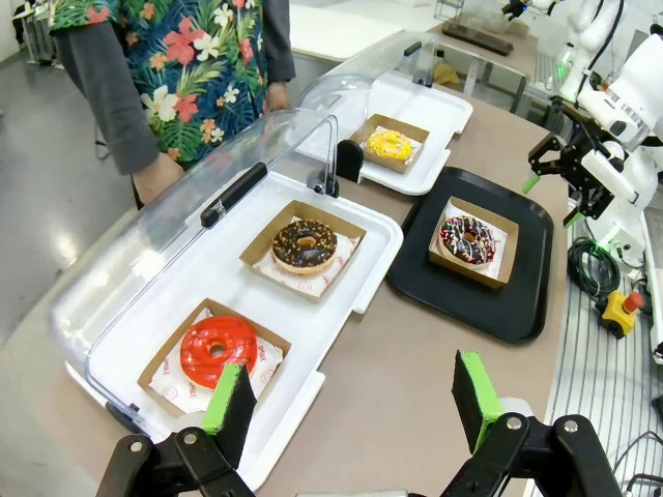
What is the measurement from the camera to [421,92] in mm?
933

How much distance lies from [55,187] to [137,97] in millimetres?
1935

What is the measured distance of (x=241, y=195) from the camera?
344mm

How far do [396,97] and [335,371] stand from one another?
731 mm

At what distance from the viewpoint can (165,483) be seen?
0.09m

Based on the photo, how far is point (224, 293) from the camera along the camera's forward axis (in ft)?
1.64

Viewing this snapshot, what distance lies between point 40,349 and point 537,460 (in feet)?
2.19

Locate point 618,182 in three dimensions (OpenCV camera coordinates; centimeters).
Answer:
(35.7, -8.9, 36.3)

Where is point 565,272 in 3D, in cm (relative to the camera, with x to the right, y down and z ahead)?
(42.1, 3.4, 58.7)

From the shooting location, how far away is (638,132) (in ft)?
1.18

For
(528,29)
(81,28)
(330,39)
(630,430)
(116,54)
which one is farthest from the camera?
(528,29)

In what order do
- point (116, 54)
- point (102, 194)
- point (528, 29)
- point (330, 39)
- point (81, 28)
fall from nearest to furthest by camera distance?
1. point (81, 28)
2. point (116, 54)
3. point (330, 39)
4. point (102, 194)
5. point (528, 29)

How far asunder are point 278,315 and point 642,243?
92.3 centimetres

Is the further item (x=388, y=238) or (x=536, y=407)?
(x=388, y=238)

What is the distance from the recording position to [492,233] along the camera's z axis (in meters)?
0.61

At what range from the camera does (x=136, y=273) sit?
0.29 metres

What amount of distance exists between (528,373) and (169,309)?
505 millimetres

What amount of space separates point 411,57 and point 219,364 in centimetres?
82.7

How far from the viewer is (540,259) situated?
0.60 metres

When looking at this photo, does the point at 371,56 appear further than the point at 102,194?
No

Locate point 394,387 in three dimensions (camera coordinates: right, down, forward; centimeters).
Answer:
(7.7, 16.4, 43.8)

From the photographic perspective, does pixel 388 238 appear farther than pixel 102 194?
No

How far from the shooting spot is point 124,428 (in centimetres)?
37.0
